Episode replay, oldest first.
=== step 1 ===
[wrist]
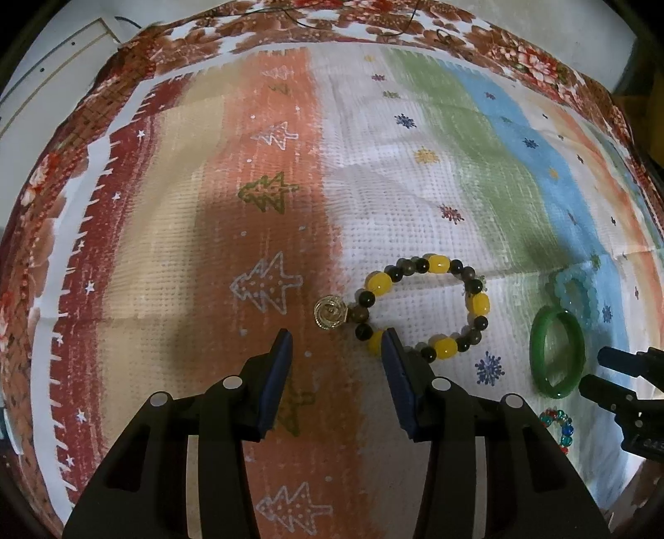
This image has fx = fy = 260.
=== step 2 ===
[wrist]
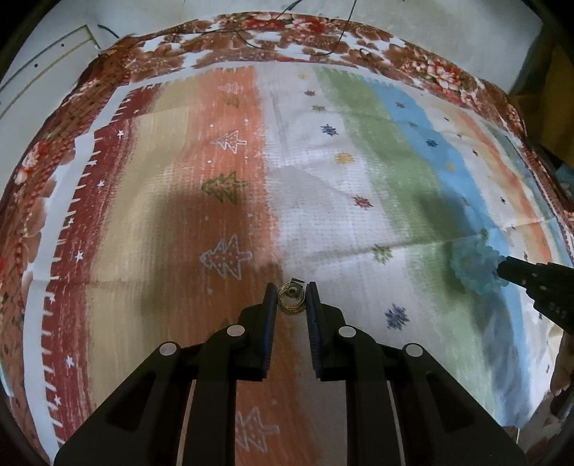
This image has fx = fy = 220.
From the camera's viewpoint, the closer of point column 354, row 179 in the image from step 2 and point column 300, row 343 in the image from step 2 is point column 300, row 343 in the image from step 2.
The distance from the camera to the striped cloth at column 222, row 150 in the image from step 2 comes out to 22 centimetres.
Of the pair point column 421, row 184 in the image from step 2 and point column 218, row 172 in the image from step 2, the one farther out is point column 421, row 184 in the image from step 2.
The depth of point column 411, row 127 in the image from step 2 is 31 centimetres.
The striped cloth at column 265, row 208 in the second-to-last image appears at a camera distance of 17 centimetres.
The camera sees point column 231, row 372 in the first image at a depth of 13 centimetres.
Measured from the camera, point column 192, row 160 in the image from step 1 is 18 centimetres away.
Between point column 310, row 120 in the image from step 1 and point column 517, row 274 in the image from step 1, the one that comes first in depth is point column 517, row 274 in the image from step 1.
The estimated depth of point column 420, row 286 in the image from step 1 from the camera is 15 centimetres.
